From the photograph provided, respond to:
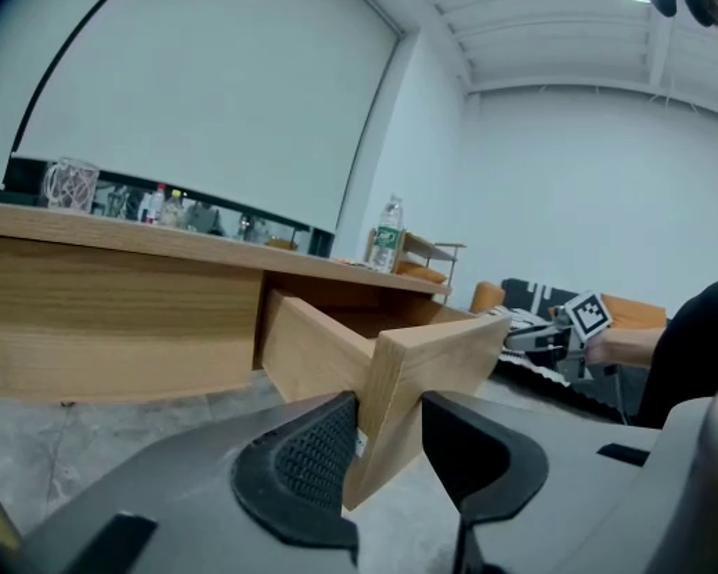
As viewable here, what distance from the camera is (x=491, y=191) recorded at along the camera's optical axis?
1581 mm

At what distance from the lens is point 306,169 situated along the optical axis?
110.0 cm

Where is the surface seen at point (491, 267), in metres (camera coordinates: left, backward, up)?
(-1.118, -1.562, 0.170)

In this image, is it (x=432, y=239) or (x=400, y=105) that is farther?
(x=432, y=239)

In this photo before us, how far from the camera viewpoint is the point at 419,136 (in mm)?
1340

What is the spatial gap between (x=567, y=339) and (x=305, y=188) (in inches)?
50.33

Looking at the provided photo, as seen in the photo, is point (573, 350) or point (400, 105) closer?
point (573, 350)

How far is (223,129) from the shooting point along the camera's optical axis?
768 millimetres

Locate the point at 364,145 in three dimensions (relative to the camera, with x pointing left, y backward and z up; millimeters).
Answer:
(-17, -1260, 947)

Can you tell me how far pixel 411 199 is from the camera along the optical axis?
56.63 inches

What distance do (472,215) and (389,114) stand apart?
3.690 ft

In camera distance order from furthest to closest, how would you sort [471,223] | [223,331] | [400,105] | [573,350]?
[471,223] > [400,105] > [573,350] > [223,331]

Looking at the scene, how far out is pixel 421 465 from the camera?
442 millimetres

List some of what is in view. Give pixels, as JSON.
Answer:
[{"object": "panel", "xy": [421, 367]}]

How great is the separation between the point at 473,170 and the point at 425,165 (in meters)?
0.66

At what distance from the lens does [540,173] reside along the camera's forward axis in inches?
50.27

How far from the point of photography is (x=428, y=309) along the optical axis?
16.66 inches

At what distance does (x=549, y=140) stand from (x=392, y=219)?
2.05 meters
